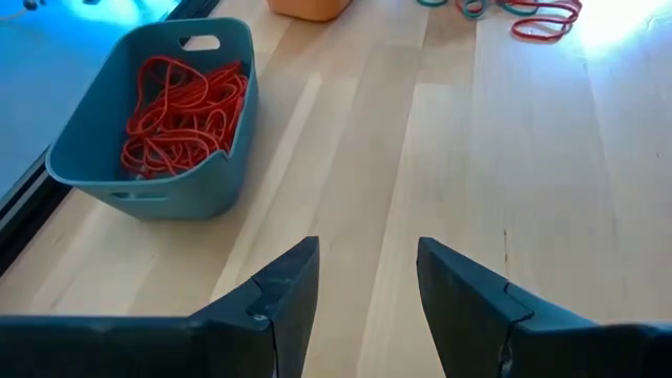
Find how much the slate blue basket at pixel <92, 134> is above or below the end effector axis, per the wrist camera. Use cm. up: 1.5 cm
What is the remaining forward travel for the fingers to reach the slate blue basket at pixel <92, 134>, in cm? 12.7 cm
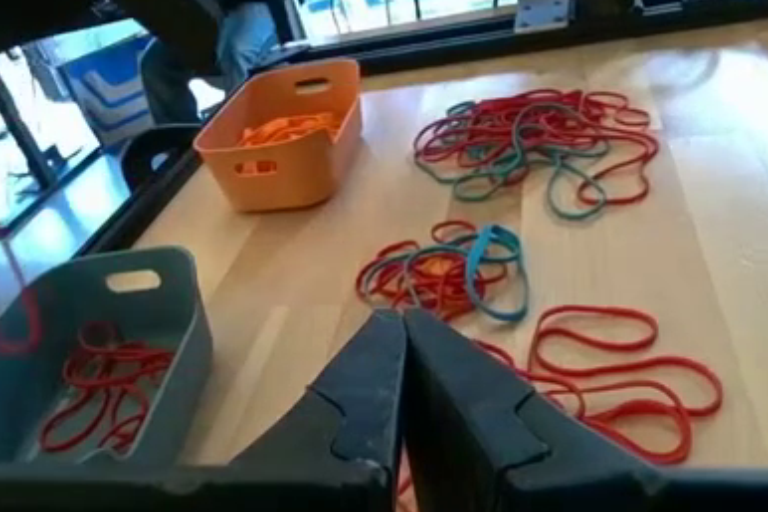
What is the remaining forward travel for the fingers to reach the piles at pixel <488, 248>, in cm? 25.4 cm
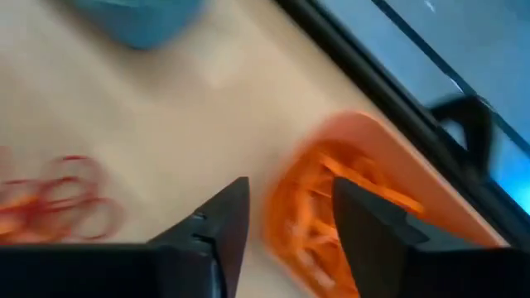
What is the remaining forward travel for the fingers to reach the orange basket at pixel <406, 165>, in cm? 8.2 cm
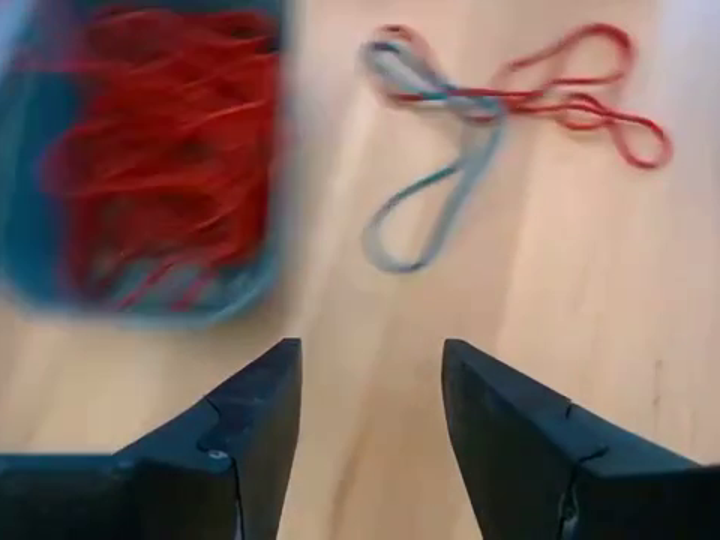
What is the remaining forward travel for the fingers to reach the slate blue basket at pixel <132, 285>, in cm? 10.0 cm
